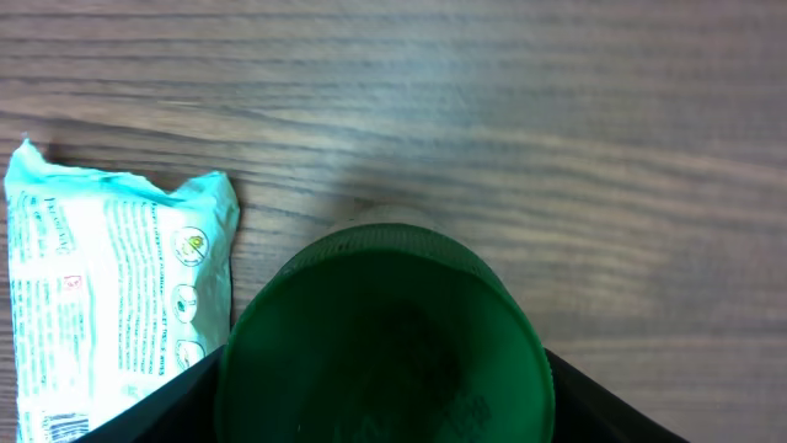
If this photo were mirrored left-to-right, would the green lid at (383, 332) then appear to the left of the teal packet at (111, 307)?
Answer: yes
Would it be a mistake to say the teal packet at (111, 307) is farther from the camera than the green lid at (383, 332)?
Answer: no
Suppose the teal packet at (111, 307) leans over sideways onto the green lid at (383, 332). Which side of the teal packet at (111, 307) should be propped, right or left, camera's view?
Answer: right
